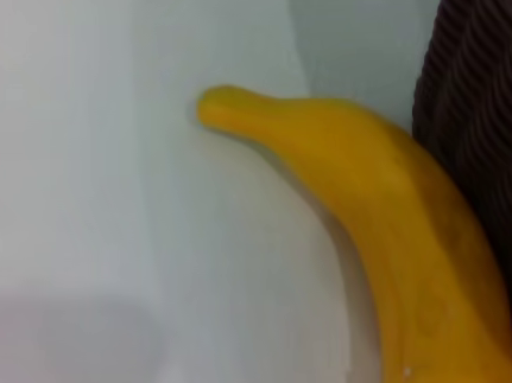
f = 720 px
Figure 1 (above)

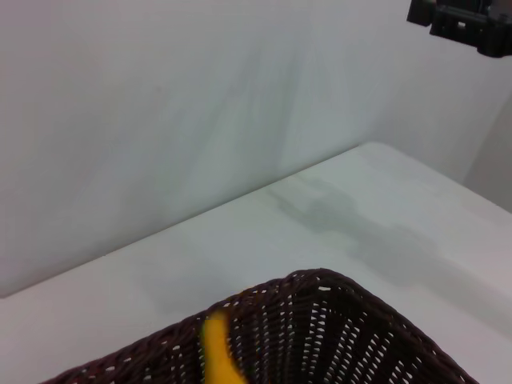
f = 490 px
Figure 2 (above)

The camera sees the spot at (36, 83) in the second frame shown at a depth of 43.6cm.
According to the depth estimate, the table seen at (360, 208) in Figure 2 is 78.6cm from the camera.
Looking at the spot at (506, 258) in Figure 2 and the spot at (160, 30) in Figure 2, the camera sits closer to the spot at (160, 30) in Figure 2.
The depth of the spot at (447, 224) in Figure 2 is 79.2cm.
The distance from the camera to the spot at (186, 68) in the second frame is 54.0cm.
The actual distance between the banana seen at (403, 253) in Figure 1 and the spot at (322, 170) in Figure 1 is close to 4.0cm.
